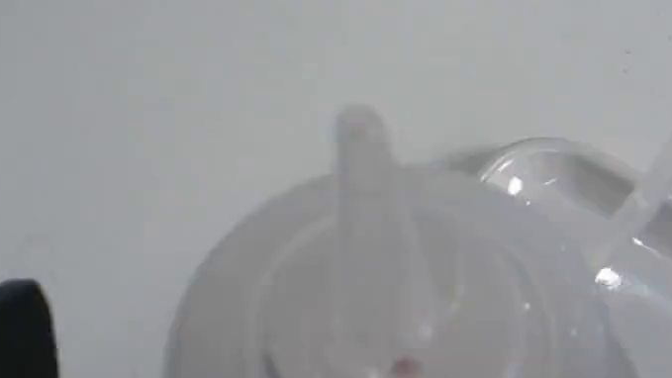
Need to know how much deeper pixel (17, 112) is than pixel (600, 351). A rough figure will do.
0.07 metres

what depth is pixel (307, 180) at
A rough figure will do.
0.33 metres

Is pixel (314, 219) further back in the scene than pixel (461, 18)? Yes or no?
no

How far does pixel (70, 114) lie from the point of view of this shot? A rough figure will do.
0.35 metres

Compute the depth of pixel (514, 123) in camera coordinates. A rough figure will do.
0.35 metres

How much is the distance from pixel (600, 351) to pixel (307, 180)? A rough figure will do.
0.12 metres

